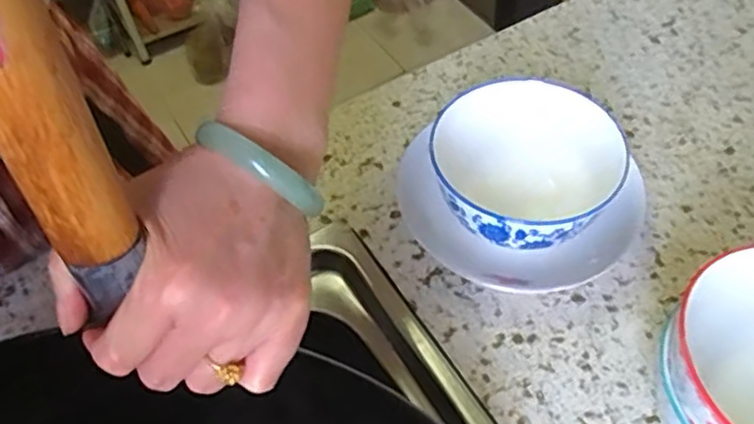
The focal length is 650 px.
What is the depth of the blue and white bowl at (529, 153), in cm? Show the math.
Opposite edges: (431, 163), (630, 163)
True size ≈ 13.9 cm
Size in the image = 630 - 431 = 199 px
Depth = focal length * true size / size in the image = 650 * 13.9 / 199 = 45.4 cm
